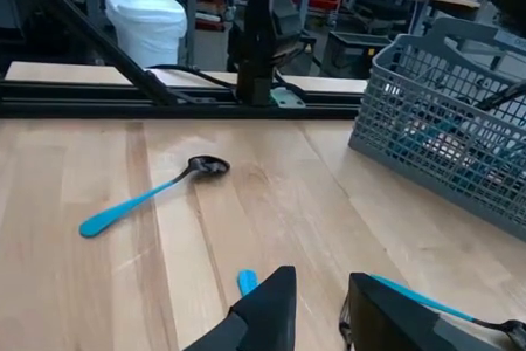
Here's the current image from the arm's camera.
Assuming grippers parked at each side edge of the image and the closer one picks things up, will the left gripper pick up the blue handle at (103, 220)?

yes

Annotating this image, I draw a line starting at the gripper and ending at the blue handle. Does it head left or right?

left

